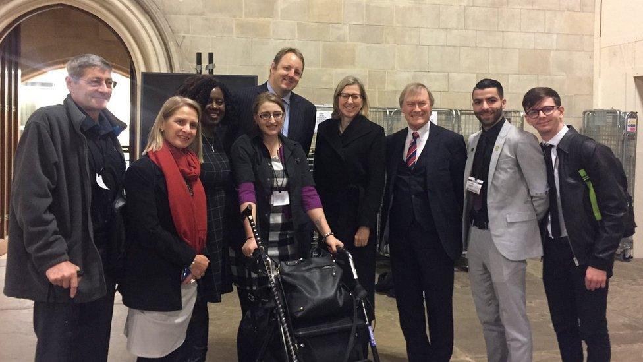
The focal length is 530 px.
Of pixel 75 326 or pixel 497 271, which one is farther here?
pixel 497 271

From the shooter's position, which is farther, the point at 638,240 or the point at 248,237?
the point at 638,240

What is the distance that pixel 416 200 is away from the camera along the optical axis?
9.12ft

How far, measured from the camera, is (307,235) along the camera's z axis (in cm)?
277

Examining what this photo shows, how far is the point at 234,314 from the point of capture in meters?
4.20

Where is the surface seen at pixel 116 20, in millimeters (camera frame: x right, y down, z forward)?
(-2131, -1674, 5484)

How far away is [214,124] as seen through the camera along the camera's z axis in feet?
8.90

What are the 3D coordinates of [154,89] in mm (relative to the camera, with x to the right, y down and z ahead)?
(-1469, -806, 4633)

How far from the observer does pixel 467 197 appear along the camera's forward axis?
9.11 feet

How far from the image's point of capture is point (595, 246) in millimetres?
2352

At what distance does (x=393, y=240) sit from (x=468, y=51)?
13.6 feet

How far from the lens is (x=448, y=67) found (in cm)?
630

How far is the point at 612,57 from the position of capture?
252 inches

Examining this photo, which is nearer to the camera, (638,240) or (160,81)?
(160,81)

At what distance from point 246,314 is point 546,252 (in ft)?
4.91

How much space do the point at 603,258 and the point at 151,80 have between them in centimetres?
379

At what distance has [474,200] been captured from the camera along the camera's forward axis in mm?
2721

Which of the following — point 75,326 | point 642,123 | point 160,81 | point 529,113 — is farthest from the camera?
point 642,123

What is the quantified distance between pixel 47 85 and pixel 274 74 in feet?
24.8

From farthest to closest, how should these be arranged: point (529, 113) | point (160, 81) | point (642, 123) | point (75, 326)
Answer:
1. point (642, 123)
2. point (160, 81)
3. point (529, 113)
4. point (75, 326)

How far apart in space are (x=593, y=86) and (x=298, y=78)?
509 cm

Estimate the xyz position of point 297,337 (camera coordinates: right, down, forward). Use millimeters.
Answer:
(-98, 639, 2154)

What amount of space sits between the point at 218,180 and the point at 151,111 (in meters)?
2.31
